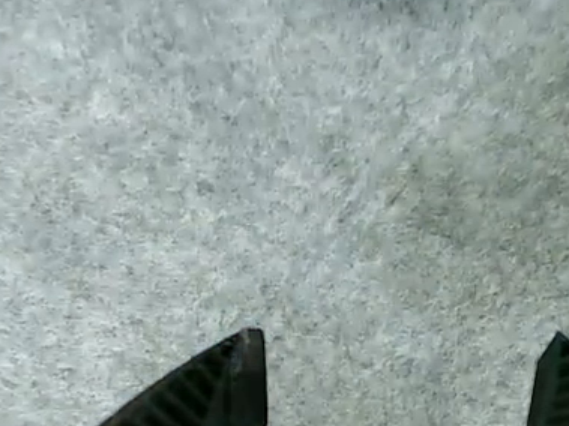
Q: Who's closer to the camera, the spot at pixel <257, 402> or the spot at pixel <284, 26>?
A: the spot at pixel <257, 402>
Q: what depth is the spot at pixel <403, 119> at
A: 17.3 cm
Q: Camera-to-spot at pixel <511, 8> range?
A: 16.2 cm
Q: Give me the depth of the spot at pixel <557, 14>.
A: 16.2 cm
